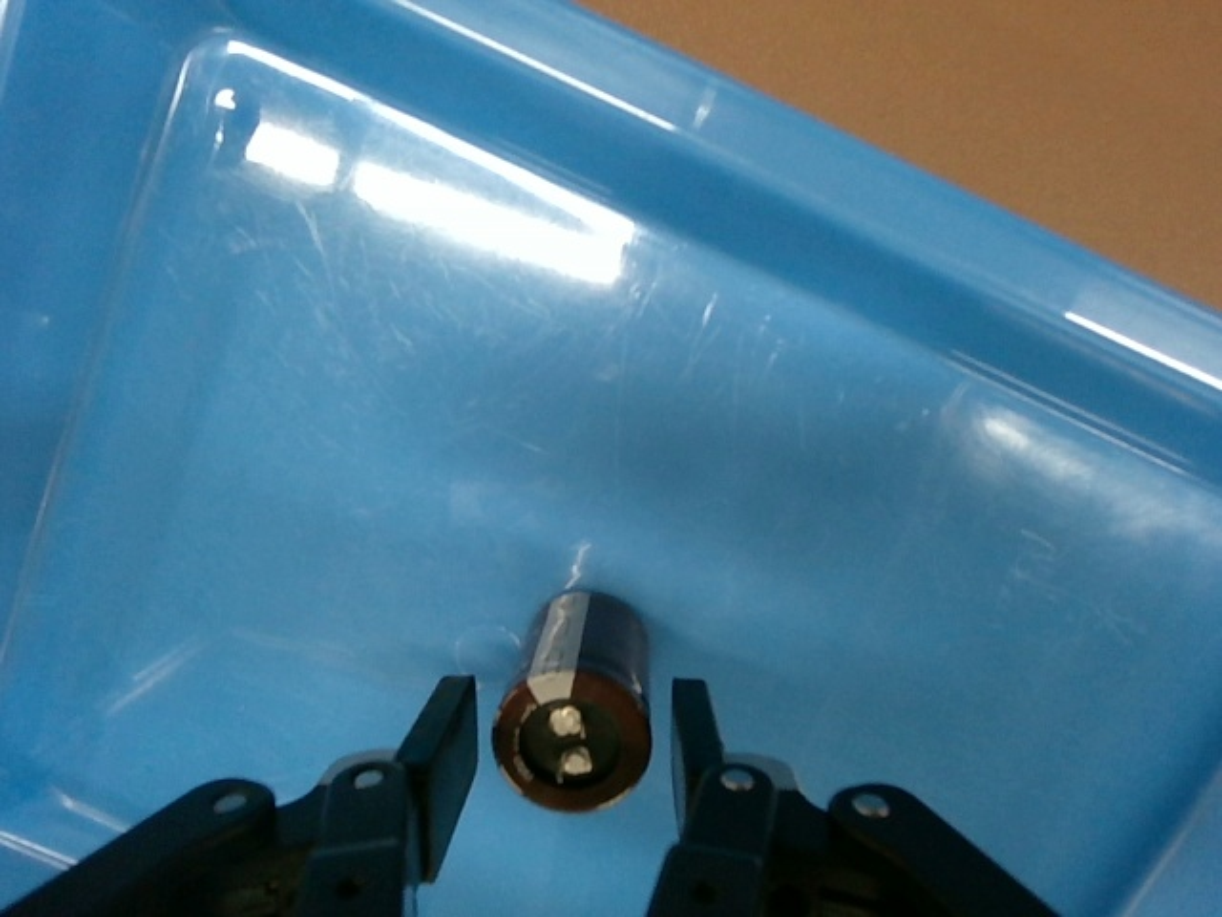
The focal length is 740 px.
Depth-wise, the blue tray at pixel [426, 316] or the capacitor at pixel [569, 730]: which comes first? the capacitor
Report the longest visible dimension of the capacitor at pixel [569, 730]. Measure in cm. 4.9 centimetres
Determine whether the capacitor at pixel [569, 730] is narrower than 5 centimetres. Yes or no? yes
